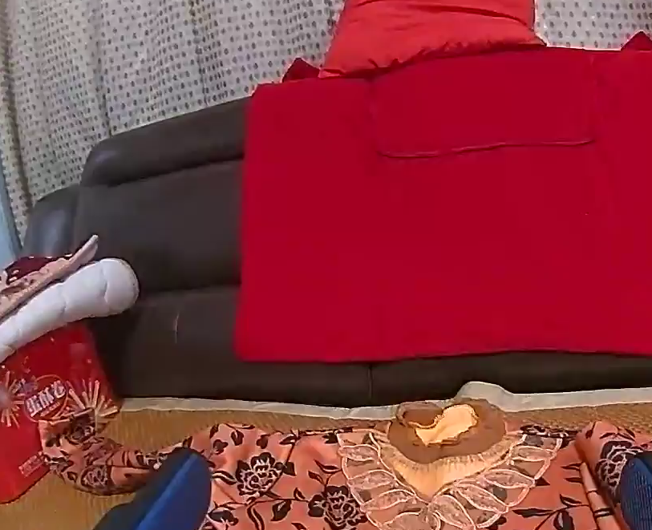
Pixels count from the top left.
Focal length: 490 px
Tell me the distance from the camera to the spot at (68, 135). (Unit: millimeters) Number only. Answer: 1199
Check whether the distance from the camera to the spot at (416, 91) exceeds 1000mm. Answer: Nope
closer one? the spot at (636, 106) / the spot at (139, 322) Answer: spot at (636, 106)
Give the depth of the spot at (69, 153) relative to the camera. (Unit: millimeters) Number only. Answer: 1214
Which is the closer of the two, the spot at (536, 184) or the spot at (213, 416)? Answer: spot at (536, 184)
If you stretched a string from the spot at (139, 322) straight to the spot at (636, 106), how long would it be, in millimeters? Number only. Answer: 844
